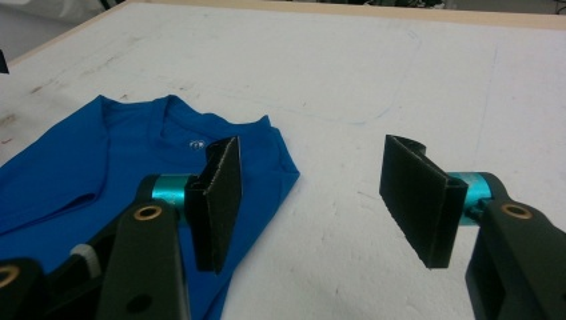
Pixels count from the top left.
> Tell me the distance between the camera and the spot at pixel (204,284).
17.4 cm.
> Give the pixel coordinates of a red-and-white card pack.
No red-and-white card pack in view.
> Depth ordering question: the spot at pixel (178,242) in front of the spot at pixel (506,136) relative to the camera? (Y/N)
Y.
